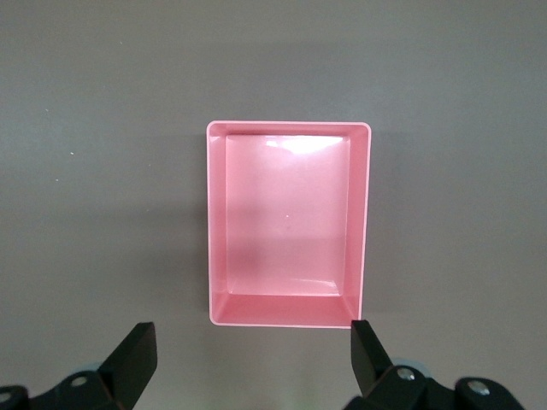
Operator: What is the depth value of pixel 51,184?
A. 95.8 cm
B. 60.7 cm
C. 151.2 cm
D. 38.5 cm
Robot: B
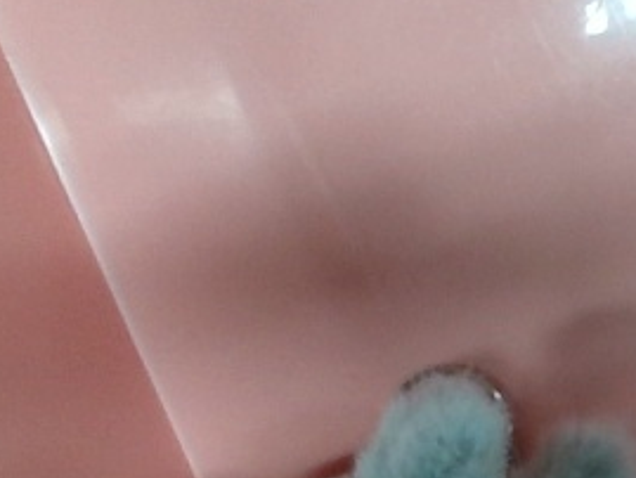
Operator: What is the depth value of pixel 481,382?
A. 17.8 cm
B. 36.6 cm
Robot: A
